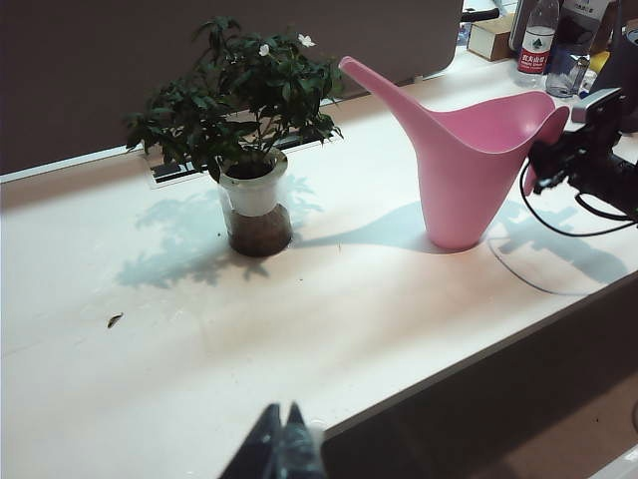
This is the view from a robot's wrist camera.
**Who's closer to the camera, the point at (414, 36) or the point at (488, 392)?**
The point at (414, 36)

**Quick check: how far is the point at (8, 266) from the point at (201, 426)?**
~42.8 centimeters

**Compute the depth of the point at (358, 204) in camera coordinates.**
~79.8 centimeters

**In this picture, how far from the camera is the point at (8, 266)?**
~69.0 centimeters

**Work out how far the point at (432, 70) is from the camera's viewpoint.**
~117.5 centimeters

